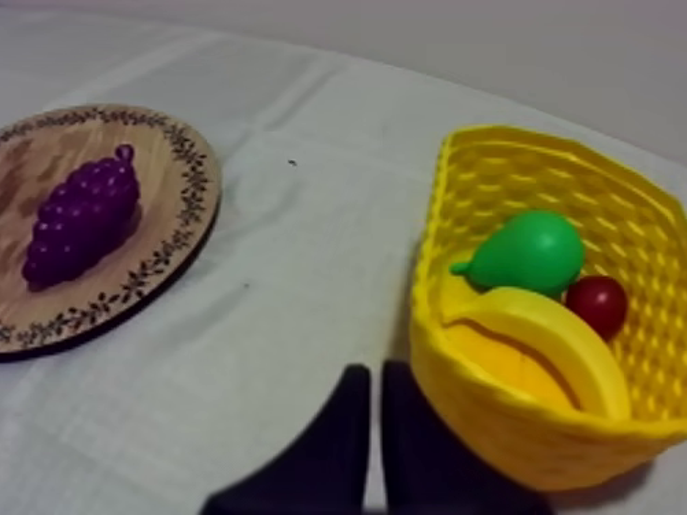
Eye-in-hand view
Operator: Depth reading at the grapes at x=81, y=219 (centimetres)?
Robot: Approximately 33.1 centimetres.
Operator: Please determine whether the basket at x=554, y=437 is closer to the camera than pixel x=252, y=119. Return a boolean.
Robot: True
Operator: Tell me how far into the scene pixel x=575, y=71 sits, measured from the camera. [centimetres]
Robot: Around 56.9 centimetres.
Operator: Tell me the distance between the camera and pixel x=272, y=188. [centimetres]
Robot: The depth is 43.7 centimetres.
